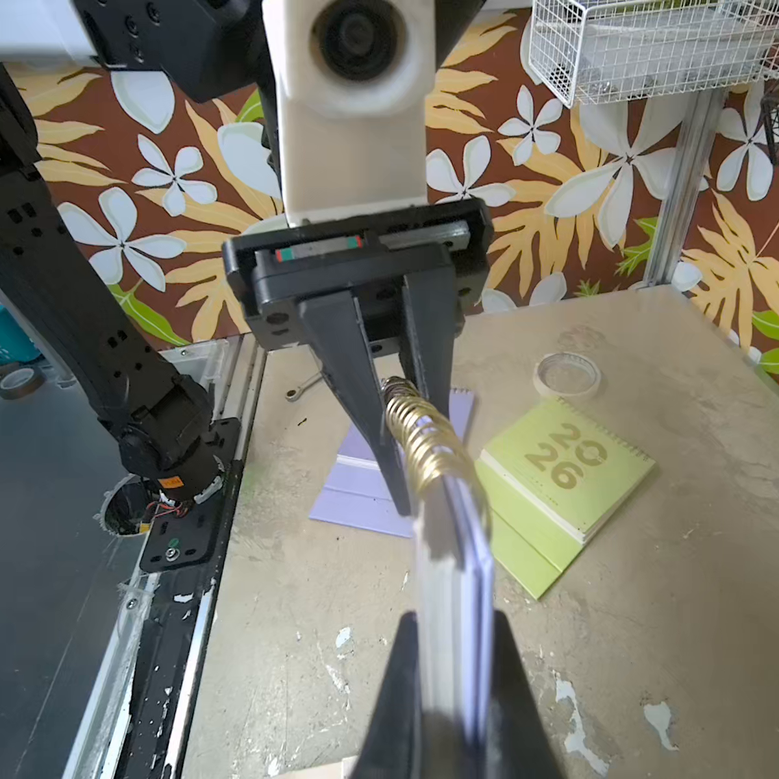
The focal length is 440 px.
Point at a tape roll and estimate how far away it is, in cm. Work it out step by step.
Position in the image: (567, 374)
Edges: (533, 375), (600, 375)
Size in the image = 600 − 533 = 67 px
Physical size ≈ 9.4 cm
Depth = focal length × physical size / size in the image = 440 × 9.4 / 67 = 61.7 cm
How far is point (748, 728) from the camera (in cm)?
34.0
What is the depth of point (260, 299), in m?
0.164
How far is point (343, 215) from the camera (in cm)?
17.3
